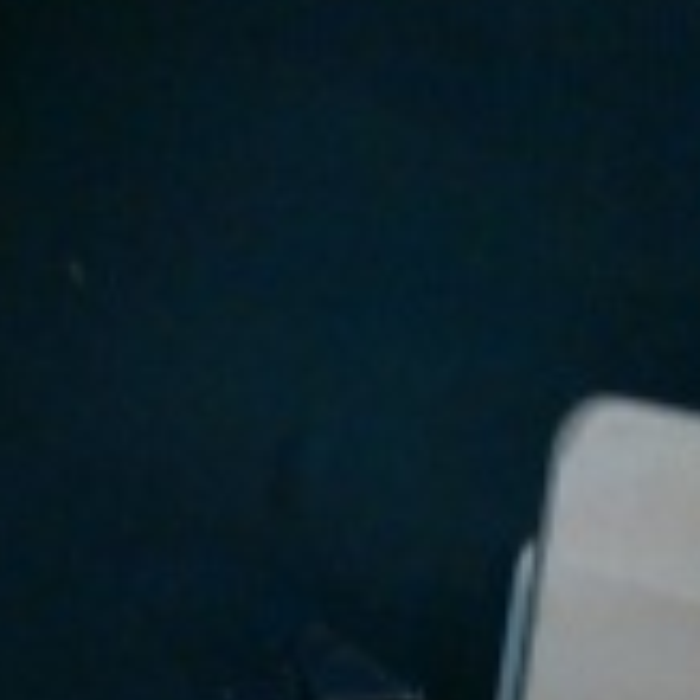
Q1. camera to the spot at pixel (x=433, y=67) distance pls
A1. It's roughly 274 millimetres from the lens.

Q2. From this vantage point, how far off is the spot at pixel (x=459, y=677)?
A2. 241 millimetres.

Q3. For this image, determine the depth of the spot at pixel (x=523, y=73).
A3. Roughly 271 millimetres.

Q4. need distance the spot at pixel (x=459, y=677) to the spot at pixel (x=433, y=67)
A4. I'd say 119 millimetres.

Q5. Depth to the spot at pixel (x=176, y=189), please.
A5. About 274 millimetres.

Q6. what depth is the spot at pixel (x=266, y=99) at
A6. Somewhere near 277 millimetres.

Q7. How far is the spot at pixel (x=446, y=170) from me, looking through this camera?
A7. Its depth is about 268 millimetres.

